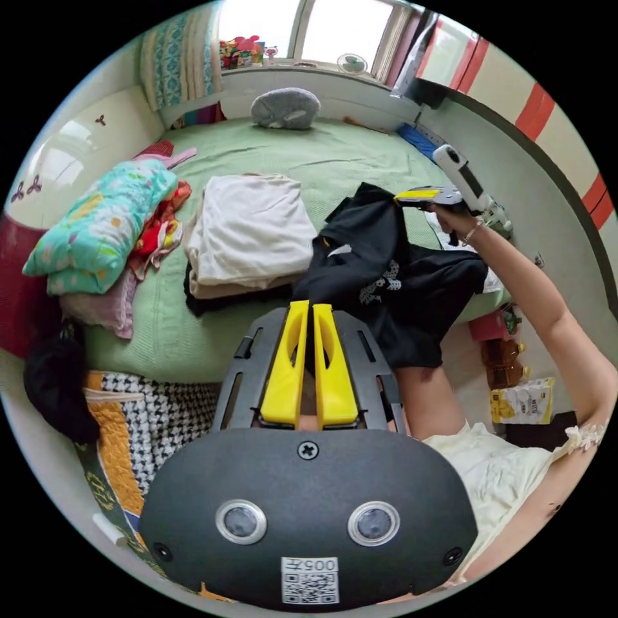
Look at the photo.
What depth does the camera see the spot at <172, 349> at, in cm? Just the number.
33.3
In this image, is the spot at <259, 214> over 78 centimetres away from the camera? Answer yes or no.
No.
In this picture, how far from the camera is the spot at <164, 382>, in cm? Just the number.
36.8
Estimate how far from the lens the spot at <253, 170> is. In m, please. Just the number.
0.551
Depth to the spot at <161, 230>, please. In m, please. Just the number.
0.381
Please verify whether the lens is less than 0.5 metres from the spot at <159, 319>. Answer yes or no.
Yes.
